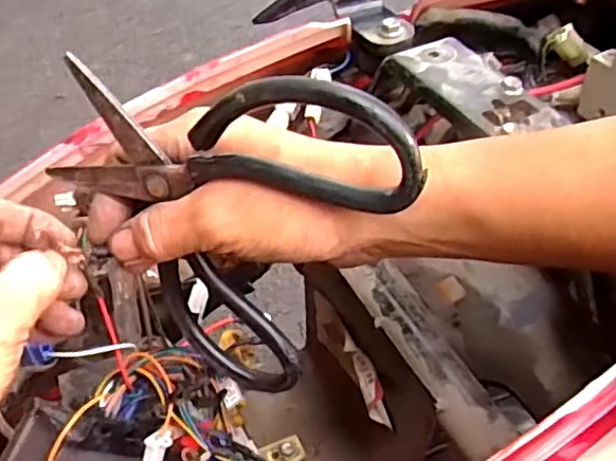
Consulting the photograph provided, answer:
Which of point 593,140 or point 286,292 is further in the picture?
point 286,292

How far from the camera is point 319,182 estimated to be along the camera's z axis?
25.1cm

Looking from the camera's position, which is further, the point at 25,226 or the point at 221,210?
the point at 25,226

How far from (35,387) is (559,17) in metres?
0.487

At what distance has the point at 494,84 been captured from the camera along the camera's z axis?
14.55 inches

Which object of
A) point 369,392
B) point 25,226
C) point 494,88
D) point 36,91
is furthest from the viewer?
point 36,91

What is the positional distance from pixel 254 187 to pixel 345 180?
37mm

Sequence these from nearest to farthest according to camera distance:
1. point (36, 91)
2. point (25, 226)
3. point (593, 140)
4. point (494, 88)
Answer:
point (593, 140), point (25, 226), point (494, 88), point (36, 91)

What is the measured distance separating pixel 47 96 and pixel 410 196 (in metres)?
1.569

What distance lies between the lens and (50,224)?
12.02 inches

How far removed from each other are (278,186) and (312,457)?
29.2 centimetres

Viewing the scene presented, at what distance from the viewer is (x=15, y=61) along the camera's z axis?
1.680m

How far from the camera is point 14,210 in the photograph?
0.982 ft

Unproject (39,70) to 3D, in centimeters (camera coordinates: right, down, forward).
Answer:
(-67.4, -40.3, 163.9)

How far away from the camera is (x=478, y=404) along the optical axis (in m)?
0.347

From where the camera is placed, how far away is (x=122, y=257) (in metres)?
0.300

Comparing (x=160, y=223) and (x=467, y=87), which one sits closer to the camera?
(x=160, y=223)

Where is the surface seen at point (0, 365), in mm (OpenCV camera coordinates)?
(-119, 52, 253)

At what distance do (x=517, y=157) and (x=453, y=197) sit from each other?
0.027 metres

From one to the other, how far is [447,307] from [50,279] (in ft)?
0.855

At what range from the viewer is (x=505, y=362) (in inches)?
16.99

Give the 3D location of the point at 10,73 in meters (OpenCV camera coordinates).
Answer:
(-0.758, -0.400, 1.660)

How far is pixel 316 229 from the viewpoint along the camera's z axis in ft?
0.856
